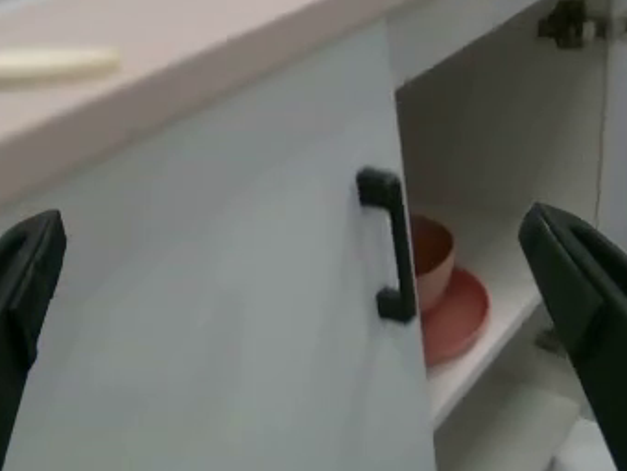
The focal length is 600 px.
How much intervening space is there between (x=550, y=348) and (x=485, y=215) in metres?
0.20

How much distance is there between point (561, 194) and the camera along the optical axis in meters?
0.72

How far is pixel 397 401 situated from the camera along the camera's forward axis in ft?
1.21

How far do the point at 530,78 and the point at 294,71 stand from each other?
51.5cm

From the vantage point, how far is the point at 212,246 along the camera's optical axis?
22.7 centimetres

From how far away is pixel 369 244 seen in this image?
0.30 m

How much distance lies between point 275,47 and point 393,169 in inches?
4.11

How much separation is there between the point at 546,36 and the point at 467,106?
4.61 inches

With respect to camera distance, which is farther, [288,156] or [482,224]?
[482,224]

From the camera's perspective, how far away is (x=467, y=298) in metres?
0.63

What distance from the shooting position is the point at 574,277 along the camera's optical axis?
0.11 metres

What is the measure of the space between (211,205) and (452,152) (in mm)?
604

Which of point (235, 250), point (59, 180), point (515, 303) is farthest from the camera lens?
point (515, 303)

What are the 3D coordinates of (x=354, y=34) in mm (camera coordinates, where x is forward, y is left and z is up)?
(261, -17, 83)

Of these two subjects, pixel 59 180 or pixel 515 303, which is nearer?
pixel 59 180

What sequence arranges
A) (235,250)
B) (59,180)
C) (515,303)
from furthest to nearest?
(515,303) > (235,250) > (59,180)

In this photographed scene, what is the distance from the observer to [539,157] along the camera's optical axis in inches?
28.26

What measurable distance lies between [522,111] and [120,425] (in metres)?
0.61

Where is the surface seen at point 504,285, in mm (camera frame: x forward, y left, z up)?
(669, -203, -55)

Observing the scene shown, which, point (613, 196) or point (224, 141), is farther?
point (613, 196)

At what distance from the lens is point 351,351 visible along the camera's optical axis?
12.34 inches

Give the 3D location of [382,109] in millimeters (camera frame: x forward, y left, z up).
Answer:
(287, -31, 57)

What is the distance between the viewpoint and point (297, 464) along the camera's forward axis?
29.9cm
